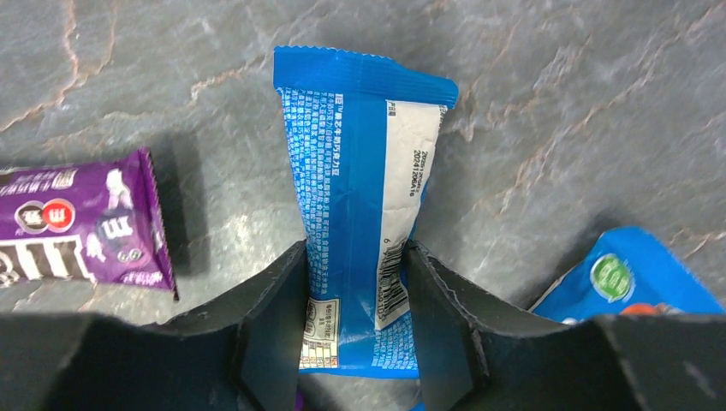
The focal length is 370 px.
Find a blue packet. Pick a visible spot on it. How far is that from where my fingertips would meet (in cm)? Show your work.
Where the fingertips would meet: pixel (357, 248), depth: about 15.0 cm
Blue packet: pixel (363, 171), depth: about 11.8 cm
Forward = object depth - fingertip depth = 11.8 - 15.0 = -3.2 cm
Right of the fingertips: about 0.2 cm
Down from the fingertips: about -2.8 cm
Total distance = sqrt(forward^2 + right^2 + down^2) = sqrt((-3.2)^2 + 0.2^2 + (-2.8)^2) = 4.3 cm
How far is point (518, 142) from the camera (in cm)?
14.3
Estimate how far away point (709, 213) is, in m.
0.14
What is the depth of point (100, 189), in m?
0.14
